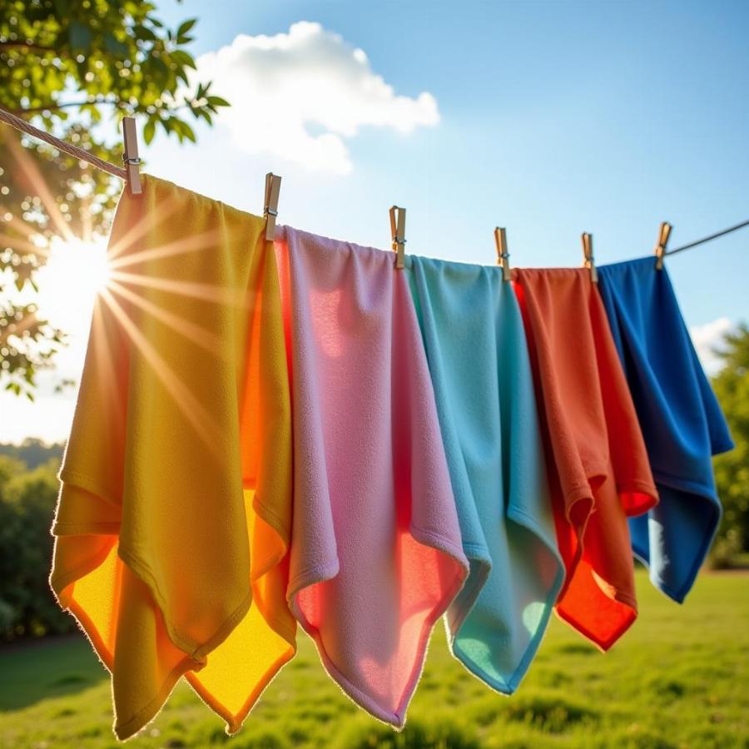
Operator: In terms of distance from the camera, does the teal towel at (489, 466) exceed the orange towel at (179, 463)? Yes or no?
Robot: Yes.
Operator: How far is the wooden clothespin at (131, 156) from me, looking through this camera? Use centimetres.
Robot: 102.2 centimetres.
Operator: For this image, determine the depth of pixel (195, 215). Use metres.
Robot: 1.073 metres.
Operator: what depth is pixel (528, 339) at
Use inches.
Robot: 50.7 inches.
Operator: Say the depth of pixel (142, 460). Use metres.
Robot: 0.977 metres.
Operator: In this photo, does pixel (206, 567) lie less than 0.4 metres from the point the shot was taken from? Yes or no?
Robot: No.
